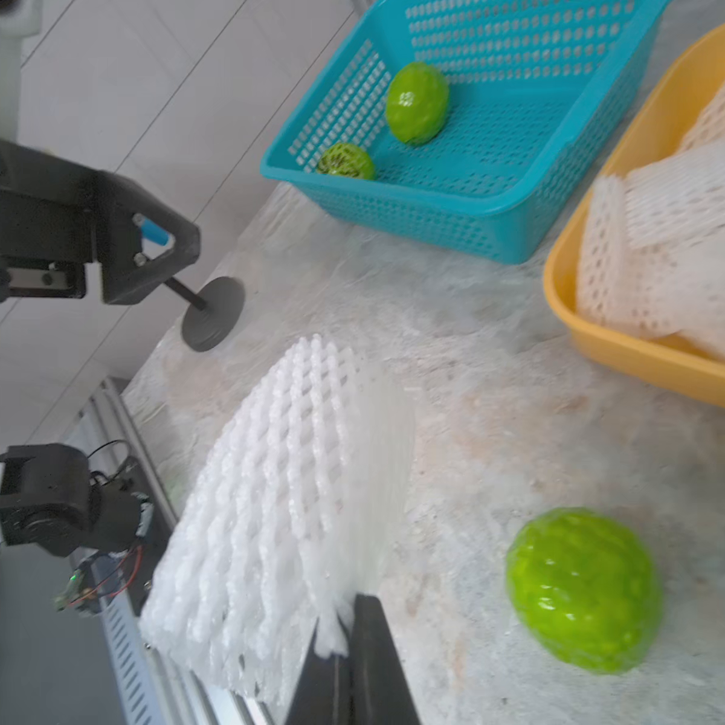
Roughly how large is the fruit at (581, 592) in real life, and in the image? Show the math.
Actual span ≈ 7.1 cm
Endpoints: (550, 651), (619, 524)
Span in pixels = √((619 - 550)² + (651 - 524)²) = 145 px
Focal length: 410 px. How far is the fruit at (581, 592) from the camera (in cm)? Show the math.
Distance = focal length × actual span / span in pixels = 410 × 7.1 / 145 = 20.1 cm
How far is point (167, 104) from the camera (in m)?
0.59
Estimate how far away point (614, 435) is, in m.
0.28
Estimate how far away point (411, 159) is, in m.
0.51
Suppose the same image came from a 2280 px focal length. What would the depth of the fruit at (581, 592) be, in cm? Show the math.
Distance = focal length × actual span / span in pixels = 2280 × 7.1 / 145 = 111.6 cm
